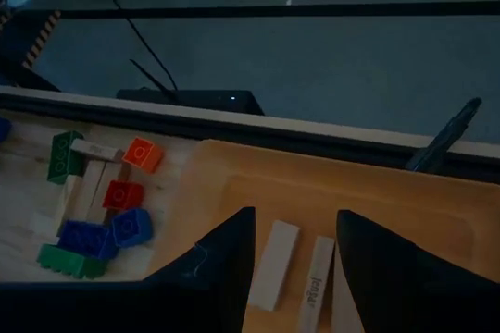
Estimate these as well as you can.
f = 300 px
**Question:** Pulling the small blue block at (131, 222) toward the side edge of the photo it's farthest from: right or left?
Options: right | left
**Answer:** right

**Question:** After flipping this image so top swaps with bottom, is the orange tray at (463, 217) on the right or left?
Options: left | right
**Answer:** right

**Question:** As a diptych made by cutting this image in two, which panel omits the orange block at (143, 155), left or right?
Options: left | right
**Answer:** right

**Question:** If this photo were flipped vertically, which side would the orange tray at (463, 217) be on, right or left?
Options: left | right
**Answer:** right

